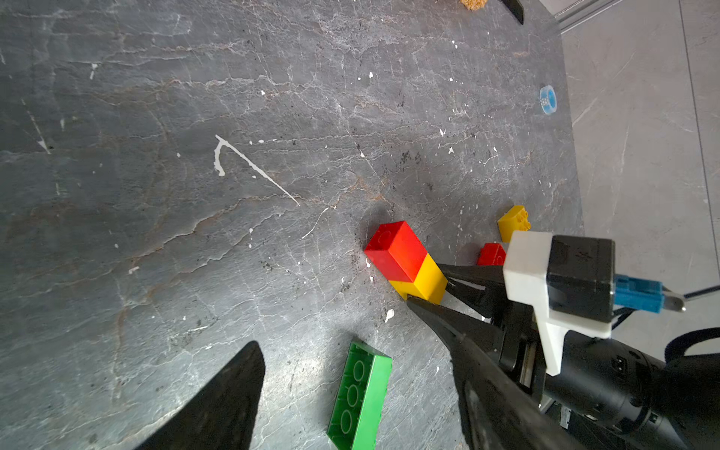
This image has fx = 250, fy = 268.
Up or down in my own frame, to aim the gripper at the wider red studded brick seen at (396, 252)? down
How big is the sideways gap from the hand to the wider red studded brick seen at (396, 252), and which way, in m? right: 0.030m
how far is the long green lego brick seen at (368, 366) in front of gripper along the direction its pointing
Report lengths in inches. ~2.2in
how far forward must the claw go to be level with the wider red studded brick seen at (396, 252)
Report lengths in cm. ~10.5cm
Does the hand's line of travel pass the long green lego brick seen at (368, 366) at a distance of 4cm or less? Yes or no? no
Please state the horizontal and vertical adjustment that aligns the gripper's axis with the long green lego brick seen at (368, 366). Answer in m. right: 0.007m, down: 0.088m
